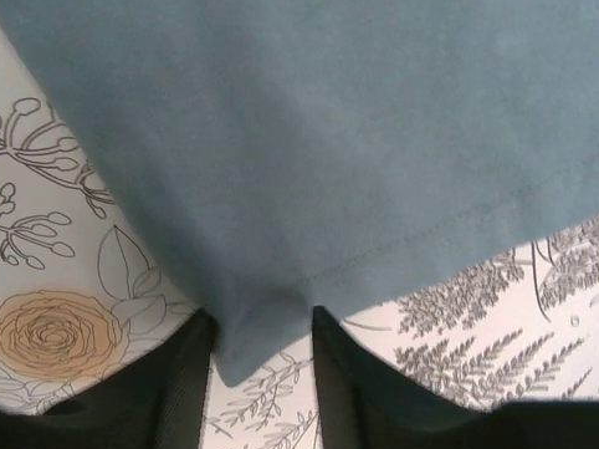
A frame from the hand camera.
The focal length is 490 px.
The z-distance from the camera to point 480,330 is 19.1 centimeters.
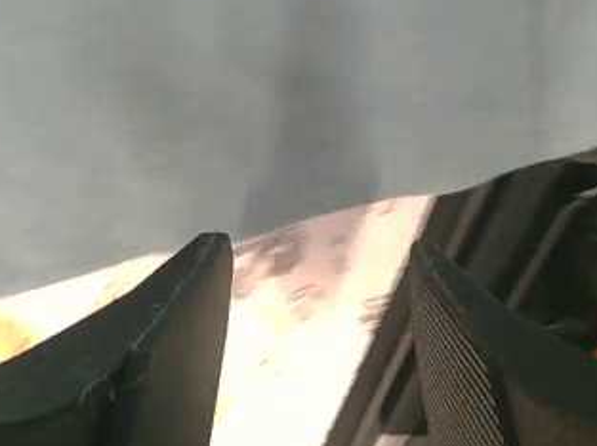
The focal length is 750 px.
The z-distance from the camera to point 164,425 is 8.9 centimeters.
